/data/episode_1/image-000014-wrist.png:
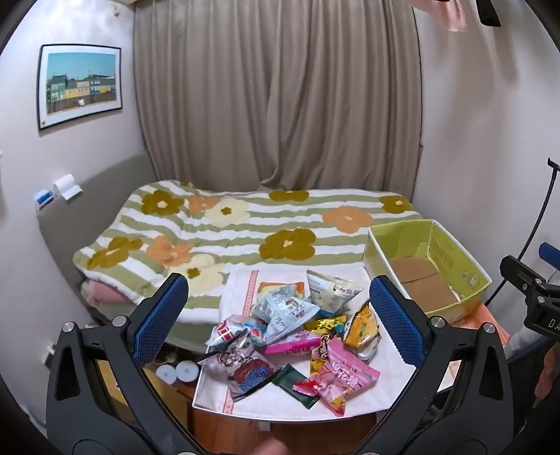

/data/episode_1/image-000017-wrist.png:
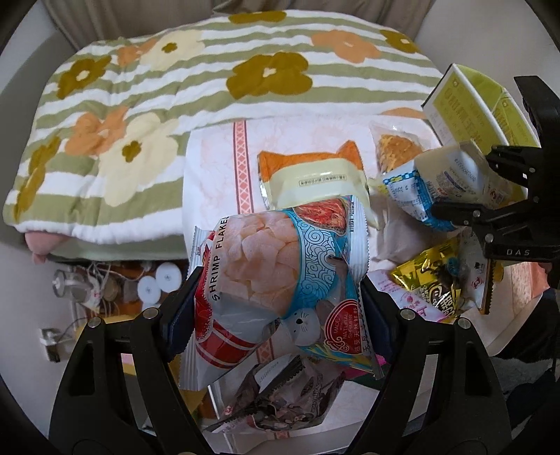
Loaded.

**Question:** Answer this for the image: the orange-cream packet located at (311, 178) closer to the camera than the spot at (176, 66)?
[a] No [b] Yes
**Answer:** [b]

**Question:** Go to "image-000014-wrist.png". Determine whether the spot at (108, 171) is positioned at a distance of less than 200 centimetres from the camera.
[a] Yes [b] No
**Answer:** [a]

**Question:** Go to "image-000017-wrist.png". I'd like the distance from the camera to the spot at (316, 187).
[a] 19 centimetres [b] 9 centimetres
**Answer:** [a]

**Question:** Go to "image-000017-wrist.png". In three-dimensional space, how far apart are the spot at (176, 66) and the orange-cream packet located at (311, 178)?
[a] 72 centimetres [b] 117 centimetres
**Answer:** [a]

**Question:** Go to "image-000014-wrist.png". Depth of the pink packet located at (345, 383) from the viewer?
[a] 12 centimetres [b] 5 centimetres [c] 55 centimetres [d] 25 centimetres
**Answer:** [d]

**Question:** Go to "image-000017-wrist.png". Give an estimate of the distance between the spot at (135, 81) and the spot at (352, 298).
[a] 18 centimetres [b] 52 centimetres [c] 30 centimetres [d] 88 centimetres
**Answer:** [d]

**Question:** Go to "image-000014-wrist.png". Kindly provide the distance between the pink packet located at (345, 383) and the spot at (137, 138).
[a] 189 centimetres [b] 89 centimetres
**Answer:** [a]

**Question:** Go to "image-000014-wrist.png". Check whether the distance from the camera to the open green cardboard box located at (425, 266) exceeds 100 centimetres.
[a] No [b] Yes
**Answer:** [a]

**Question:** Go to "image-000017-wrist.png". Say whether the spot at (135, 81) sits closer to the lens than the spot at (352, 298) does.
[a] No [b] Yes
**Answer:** [a]

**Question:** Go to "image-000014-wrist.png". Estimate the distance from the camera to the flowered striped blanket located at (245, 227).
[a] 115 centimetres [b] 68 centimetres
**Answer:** [a]

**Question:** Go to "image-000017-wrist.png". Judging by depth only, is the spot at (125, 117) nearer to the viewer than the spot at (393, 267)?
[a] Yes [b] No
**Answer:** [b]

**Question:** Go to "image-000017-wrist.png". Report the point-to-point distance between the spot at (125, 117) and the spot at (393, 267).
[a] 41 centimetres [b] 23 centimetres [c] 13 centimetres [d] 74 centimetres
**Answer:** [d]

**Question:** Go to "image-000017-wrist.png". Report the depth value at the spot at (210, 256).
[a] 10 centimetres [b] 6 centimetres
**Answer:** [a]

